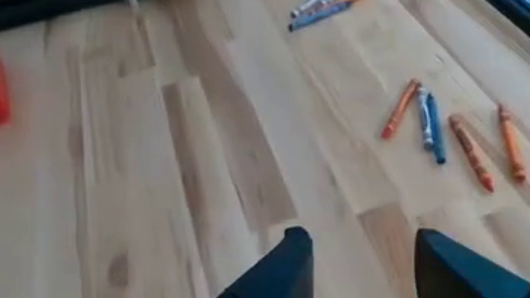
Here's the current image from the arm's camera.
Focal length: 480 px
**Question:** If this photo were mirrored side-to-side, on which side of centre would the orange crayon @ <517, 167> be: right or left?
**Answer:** left

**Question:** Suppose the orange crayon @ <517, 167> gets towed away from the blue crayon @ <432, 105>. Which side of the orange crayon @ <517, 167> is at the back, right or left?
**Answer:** left

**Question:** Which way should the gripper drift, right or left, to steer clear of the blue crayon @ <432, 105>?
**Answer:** left

